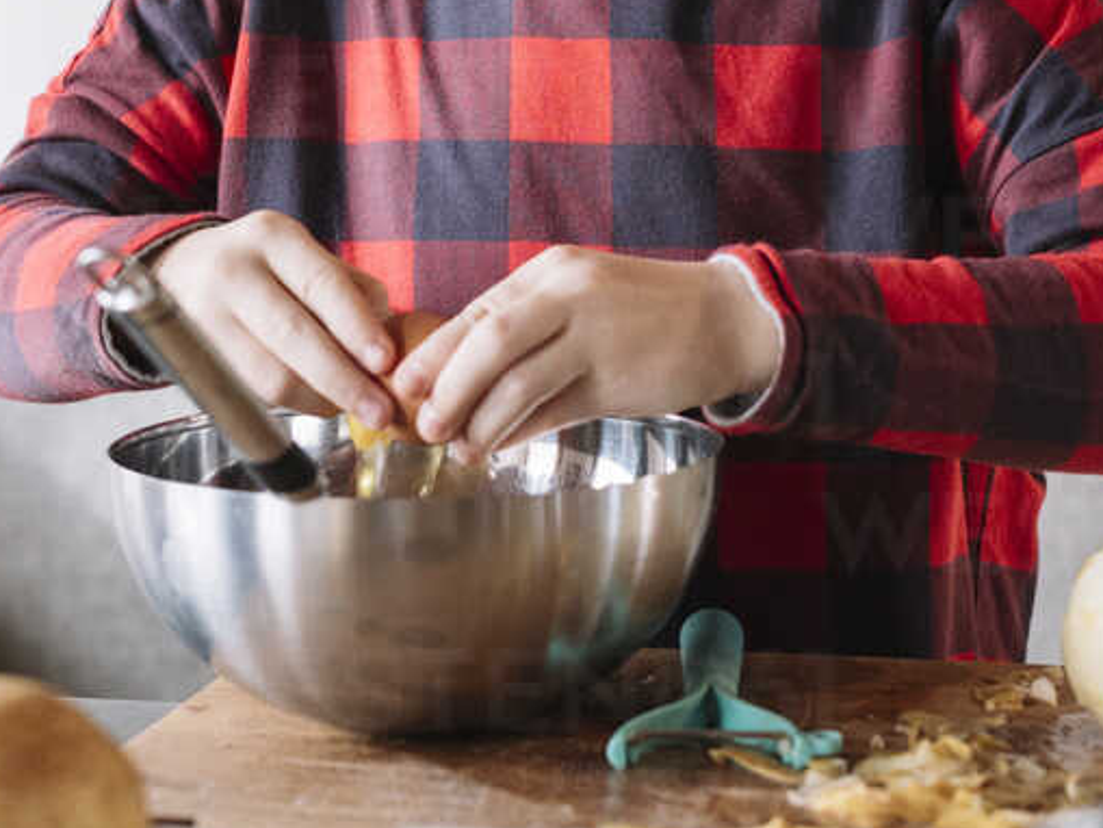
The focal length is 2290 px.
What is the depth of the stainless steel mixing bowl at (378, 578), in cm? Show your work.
Edge pixels: (113, 510), (714, 514)
Physical span across the view ≈ 25.5 cm
Apparent span = √((714 - 113)² + (514 - 510)²) = 601 px
Depth = focal length · physical span / apparent span = 2290 · 25.5 / 601 = 97.2 cm
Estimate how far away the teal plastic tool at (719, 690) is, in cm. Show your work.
Edge pixels: (607, 743), (842, 743)
Physical span across the view ≈ 10.5 cm
Apparent span = 842 - 607 = 235 px
Depth = focal length · physical span / apparent span = 2290 · 10.5 / 235 = 102.3 cm
